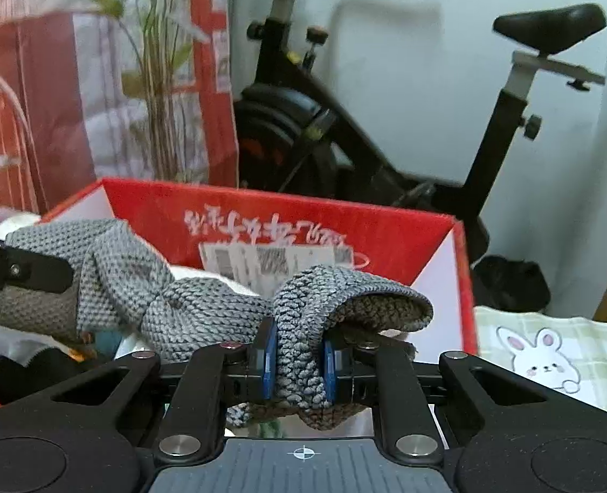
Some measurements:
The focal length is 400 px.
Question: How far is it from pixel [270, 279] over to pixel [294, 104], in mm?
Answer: 725

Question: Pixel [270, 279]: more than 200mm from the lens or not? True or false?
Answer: true

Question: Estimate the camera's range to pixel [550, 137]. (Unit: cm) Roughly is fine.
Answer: 92

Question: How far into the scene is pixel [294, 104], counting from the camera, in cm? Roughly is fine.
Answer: 95

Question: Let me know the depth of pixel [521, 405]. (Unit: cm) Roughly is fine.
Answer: 6

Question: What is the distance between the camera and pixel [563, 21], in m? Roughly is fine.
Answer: 0.51

